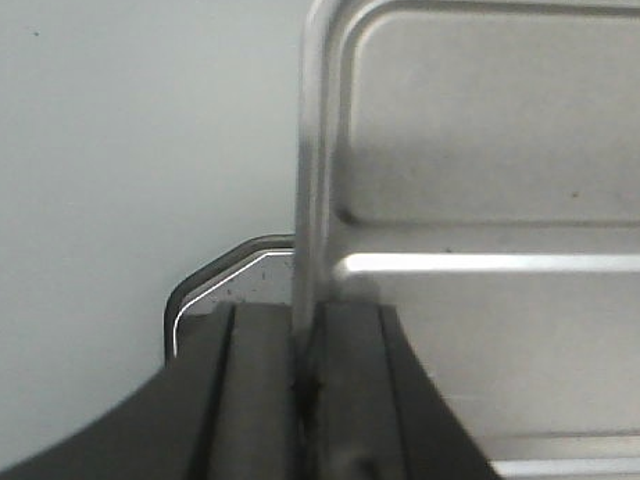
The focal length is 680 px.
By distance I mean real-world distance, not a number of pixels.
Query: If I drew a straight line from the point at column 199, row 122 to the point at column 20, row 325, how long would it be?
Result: Approx. 0.366 meters
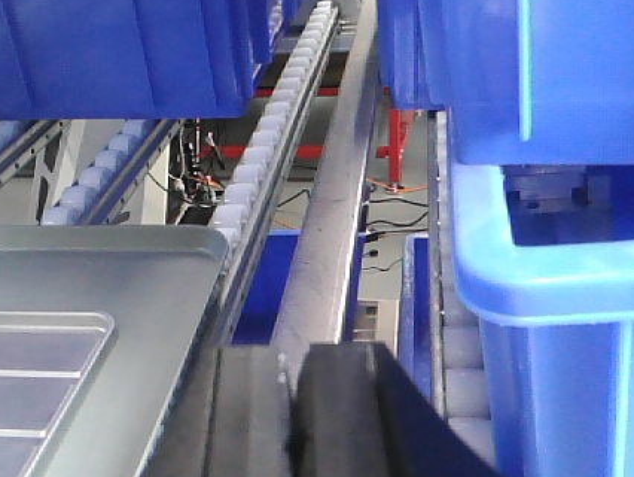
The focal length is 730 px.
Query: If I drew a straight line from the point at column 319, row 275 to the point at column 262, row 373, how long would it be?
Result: Approx. 0.362 meters
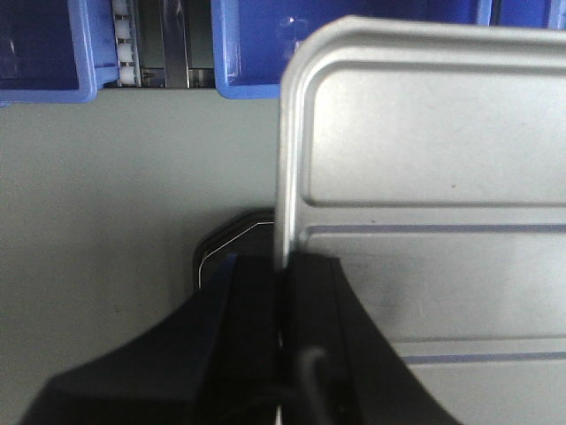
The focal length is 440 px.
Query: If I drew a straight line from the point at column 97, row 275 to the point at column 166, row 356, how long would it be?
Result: Approx. 0.991 meters
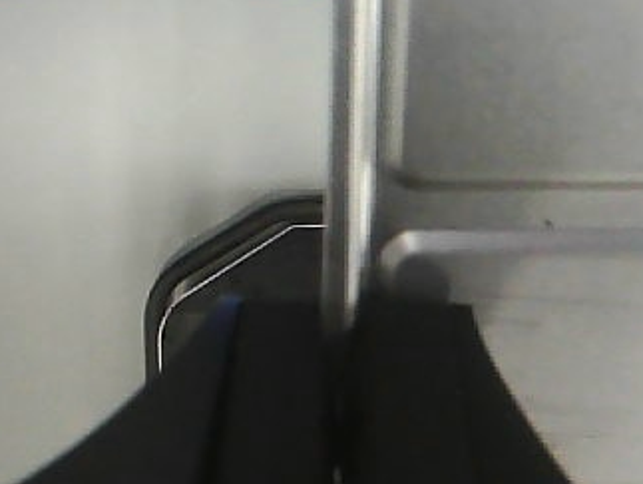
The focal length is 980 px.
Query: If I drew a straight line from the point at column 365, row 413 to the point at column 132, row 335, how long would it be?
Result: Approx. 1.005 meters
